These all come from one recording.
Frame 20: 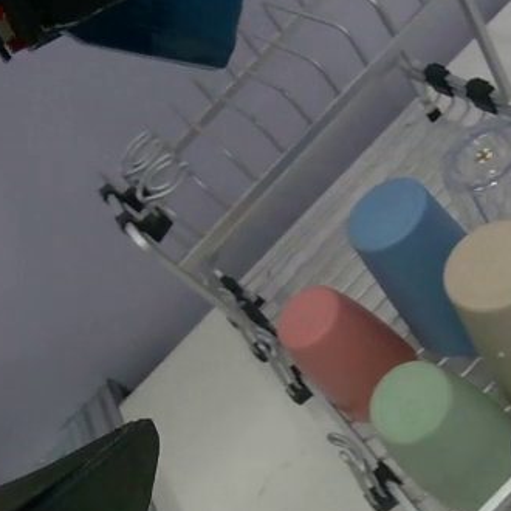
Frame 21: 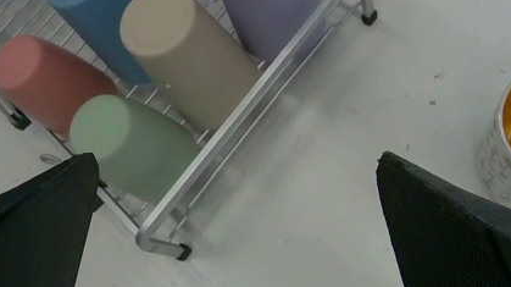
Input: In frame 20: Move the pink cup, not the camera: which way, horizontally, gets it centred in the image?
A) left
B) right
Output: A
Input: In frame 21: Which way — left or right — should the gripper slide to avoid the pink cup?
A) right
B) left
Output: A
